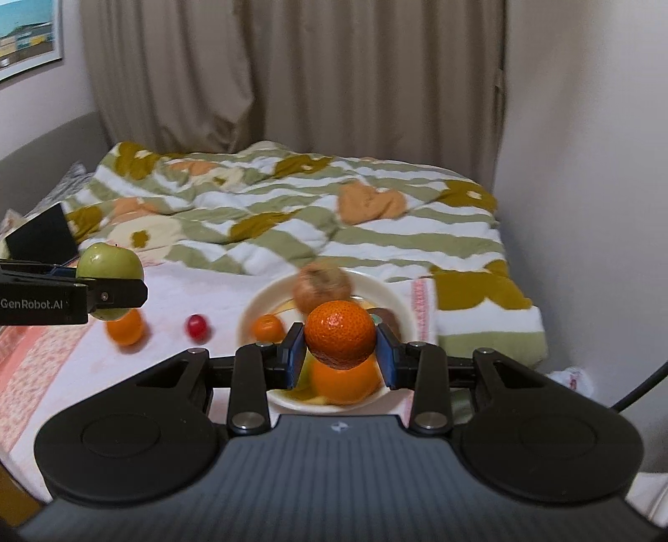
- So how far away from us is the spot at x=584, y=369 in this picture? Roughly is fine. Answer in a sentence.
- The depth is 20 in.
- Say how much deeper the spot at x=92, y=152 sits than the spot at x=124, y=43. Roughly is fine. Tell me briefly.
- 9 in.
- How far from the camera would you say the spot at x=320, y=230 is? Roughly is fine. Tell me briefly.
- Approximately 33 in.
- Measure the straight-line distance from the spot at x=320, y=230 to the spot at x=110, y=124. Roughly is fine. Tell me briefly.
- Somewhere around 61 in.
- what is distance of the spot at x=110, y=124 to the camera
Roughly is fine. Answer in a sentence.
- That's 53 in.
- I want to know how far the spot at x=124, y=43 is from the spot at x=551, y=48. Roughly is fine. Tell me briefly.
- Just about 75 in.
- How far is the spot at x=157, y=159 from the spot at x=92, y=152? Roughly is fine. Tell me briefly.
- ~28 in
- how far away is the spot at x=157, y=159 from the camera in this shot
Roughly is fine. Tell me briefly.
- 43 in.
